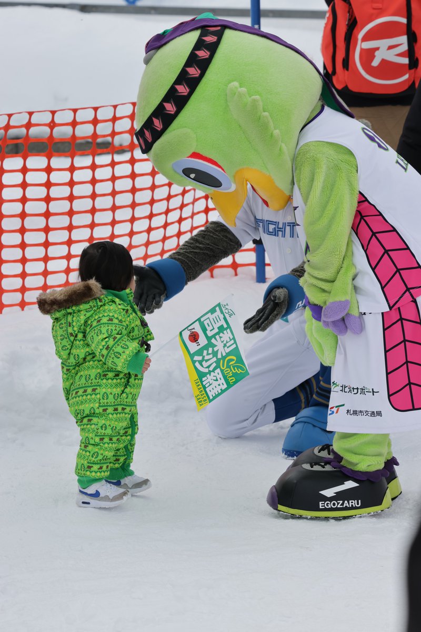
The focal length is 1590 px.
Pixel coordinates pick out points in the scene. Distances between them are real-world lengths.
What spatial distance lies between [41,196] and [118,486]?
28.1 ft

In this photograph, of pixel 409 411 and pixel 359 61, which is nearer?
pixel 409 411

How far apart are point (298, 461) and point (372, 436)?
0.36 metres

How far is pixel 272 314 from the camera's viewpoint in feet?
15.7

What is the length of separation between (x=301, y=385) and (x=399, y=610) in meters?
3.56

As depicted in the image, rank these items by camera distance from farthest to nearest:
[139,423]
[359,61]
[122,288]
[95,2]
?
[95,2] > [359,61] > [139,423] > [122,288]

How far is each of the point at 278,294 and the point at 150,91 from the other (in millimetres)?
791

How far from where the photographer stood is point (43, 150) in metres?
16.9

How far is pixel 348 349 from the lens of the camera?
4.36 m

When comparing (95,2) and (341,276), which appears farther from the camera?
(95,2)

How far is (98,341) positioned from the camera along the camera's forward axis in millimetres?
4680

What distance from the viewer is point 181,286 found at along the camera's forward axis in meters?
5.74

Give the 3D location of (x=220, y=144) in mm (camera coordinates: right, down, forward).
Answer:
(26, -463, 4285)

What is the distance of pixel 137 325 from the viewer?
196 inches

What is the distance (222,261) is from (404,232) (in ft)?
18.8

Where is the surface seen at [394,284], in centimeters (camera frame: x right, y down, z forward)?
(49, -9, 425)

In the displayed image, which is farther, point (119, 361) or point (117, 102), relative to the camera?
point (117, 102)

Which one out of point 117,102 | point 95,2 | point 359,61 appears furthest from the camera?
point 95,2

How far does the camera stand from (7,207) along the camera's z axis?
12344 millimetres

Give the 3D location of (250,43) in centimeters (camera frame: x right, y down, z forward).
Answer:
(11, -73, 427)

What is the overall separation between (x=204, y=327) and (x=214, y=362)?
0.15m

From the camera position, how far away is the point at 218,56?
421cm

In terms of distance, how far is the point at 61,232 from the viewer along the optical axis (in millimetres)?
11766
